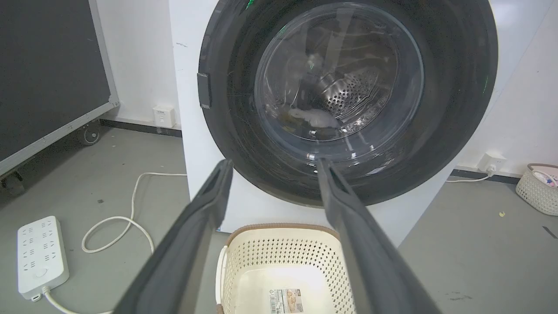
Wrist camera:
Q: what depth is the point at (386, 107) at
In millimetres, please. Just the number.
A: 423
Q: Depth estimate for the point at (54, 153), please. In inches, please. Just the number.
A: 36.3
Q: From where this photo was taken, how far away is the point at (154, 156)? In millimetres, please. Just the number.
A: 977
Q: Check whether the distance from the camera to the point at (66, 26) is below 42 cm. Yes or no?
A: no
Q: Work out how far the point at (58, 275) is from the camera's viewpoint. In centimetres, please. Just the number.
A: 48.7
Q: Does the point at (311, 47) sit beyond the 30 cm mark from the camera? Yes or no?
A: yes
